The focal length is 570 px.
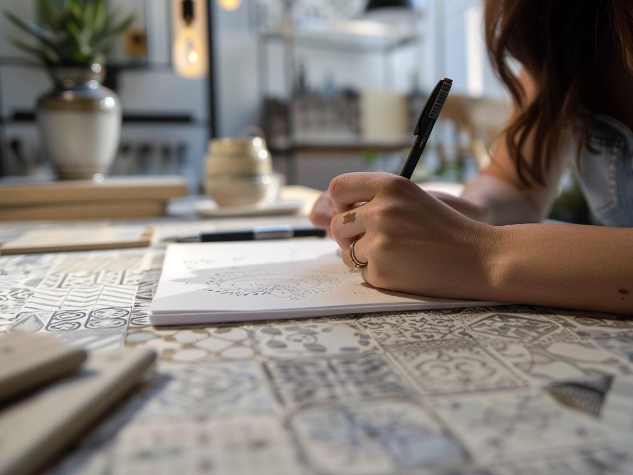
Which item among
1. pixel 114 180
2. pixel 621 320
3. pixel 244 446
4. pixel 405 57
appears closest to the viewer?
pixel 244 446

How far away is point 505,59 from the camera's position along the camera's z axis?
729mm

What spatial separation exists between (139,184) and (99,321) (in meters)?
0.79

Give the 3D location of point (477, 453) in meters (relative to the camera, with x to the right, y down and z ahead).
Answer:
(0.06, 0.08, 0.21)

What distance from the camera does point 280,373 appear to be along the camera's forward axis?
30 centimetres

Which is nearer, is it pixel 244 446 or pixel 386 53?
pixel 244 446

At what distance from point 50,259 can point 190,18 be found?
0.90m

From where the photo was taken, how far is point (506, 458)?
21cm

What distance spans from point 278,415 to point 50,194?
101cm

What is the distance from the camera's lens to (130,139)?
3.11 meters

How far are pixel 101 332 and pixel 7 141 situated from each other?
3040 millimetres

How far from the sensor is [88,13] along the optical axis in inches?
58.3

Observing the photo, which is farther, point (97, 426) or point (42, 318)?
point (42, 318)

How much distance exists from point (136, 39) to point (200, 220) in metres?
2.30

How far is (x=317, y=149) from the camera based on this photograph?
11.3ft

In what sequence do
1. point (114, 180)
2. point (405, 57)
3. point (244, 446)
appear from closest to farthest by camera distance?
point (244, 446)
point (114, 180)
point (405, 57)

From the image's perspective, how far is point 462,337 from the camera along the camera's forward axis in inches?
13.8

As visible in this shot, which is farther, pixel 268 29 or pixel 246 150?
pixel 268 29

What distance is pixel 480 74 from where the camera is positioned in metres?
3.80

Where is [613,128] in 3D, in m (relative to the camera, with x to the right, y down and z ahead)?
(0.36, -0.13, 0.66)

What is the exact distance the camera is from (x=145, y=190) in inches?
45.4

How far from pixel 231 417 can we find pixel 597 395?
169mm

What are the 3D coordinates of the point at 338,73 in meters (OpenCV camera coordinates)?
(0.15, -1.12, 3.91)
